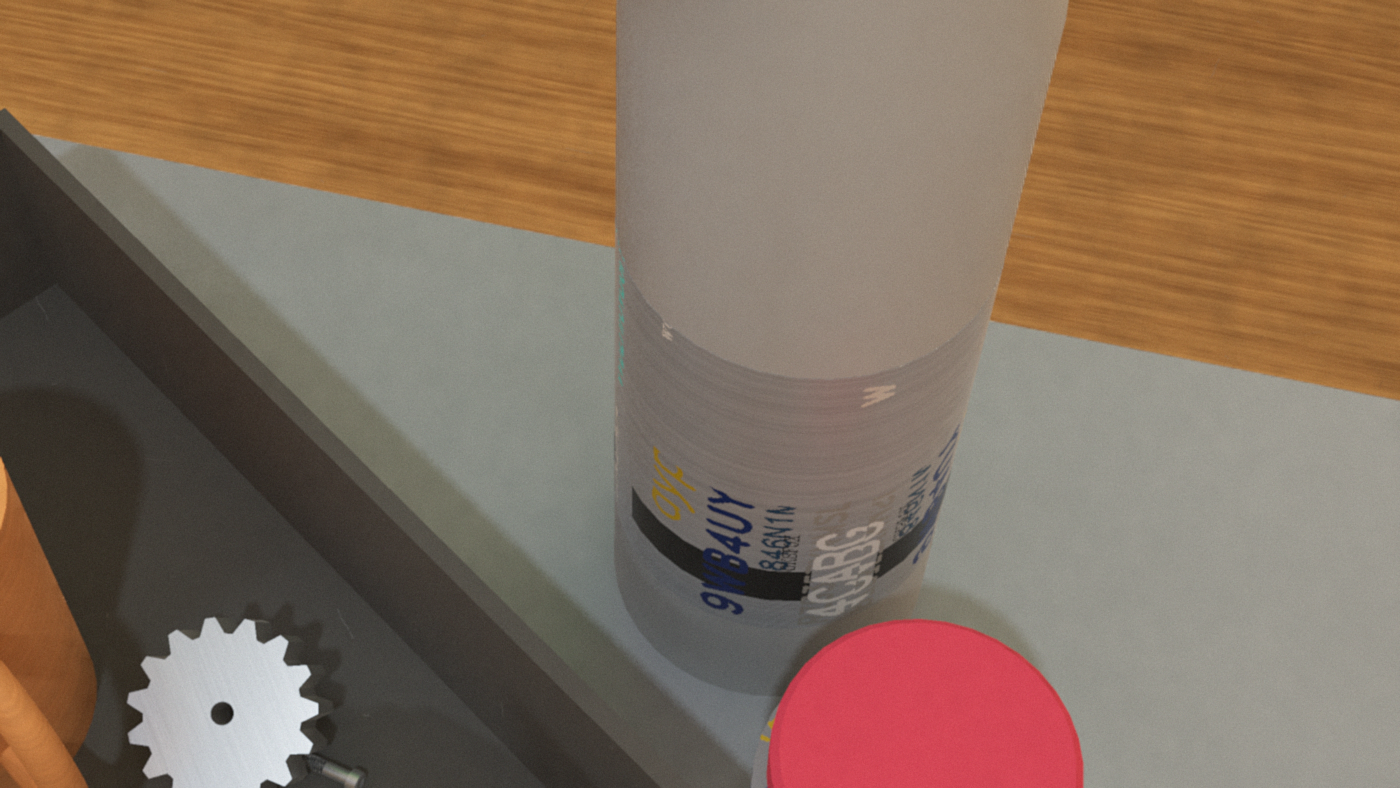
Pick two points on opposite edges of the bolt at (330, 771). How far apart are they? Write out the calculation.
True size ≈ 1.7 cm
Edges: (304, 762), (363, 782)
Size in pixels = √((363 - 304)² + (782 - 762)²) = 62 px
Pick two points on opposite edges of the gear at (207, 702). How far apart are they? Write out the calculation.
True size ≈ 5.1 cm
Edges: (127, 702), (332, 702)
Size in pixels = 332 - 127 = 205 px
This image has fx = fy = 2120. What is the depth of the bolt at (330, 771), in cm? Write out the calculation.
Distance from the camera = focal length × true size / size in pixels = 2120 × 1.7 / 62 = 58.1 cm
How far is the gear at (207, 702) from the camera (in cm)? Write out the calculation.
Distance from the camera = focal length × true size / size in pixels = 2120 × 5.1 / 205 = 52.7 cm
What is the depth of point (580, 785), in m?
0.533
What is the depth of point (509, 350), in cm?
64.0
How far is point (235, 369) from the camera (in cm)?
54.7
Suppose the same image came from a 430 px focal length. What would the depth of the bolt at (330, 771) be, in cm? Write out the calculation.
Distance from the camera = focal length × true size / size in pixels = 430 × 1.7 / 62 = 11.8 cm
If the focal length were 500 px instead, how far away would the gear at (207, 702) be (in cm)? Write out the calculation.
Distance from the camera = focal length × true size / size in pixels = 500 × 5.1 / 205 = 12.4 cm
